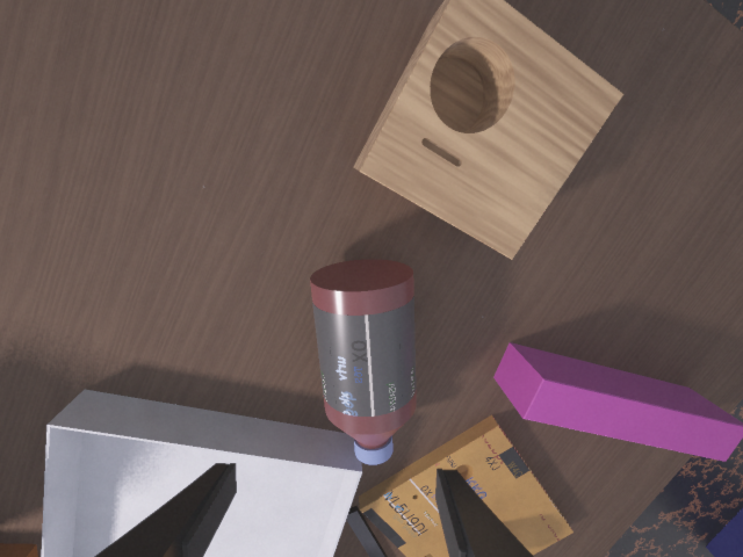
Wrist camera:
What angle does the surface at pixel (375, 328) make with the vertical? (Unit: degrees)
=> 83
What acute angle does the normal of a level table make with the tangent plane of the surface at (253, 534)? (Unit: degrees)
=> 90
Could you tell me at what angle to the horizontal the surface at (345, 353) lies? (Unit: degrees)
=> 26
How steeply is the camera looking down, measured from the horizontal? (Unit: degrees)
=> 71
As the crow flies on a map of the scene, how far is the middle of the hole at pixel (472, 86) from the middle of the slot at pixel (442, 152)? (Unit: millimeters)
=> 35
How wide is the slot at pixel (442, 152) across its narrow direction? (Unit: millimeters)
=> 4
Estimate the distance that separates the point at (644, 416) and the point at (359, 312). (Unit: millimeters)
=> 238
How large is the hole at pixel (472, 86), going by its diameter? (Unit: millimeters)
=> 44
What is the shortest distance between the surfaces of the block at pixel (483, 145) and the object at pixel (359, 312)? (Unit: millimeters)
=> 38
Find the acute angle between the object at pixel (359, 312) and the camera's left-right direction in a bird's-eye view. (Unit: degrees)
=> 87
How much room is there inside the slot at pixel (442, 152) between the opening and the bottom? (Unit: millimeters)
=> 6
